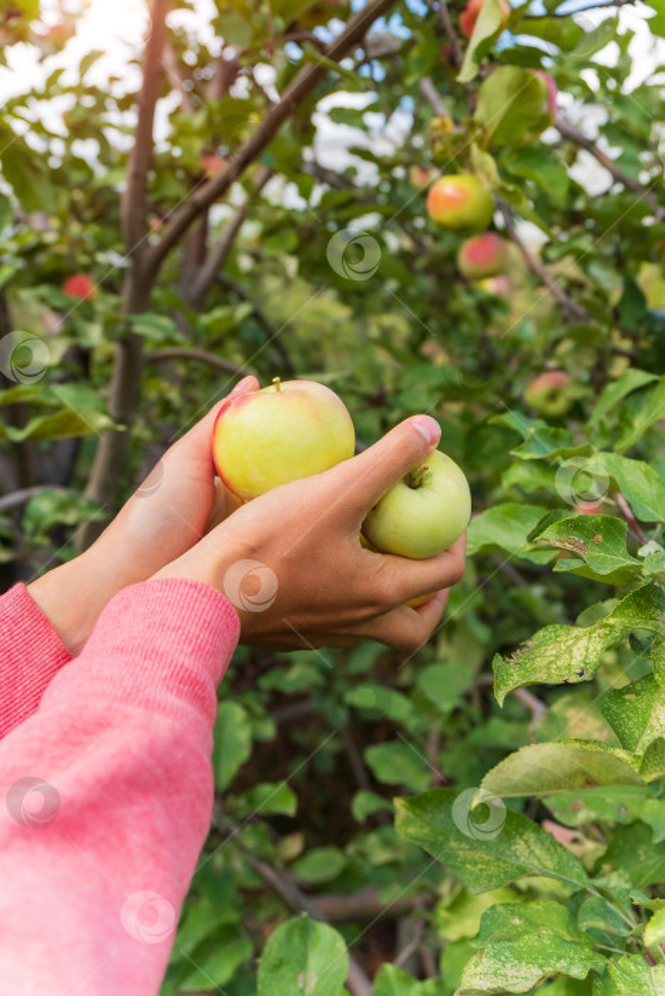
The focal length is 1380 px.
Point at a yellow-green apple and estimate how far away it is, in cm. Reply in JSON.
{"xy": [279, 436], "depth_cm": 74.0}
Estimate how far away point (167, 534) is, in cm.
81.8
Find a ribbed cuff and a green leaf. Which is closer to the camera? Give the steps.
Ribbed cuff: pixel (164, 643), depth ≈ 60.0 cm
Green leaf: pixel (483, 840), depth ≈ 68.3 cm
Compare the depths: 60.0 < 68.3
Closer: ribbed cuff
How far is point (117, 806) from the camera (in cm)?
54.8
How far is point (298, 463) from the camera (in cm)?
74.5
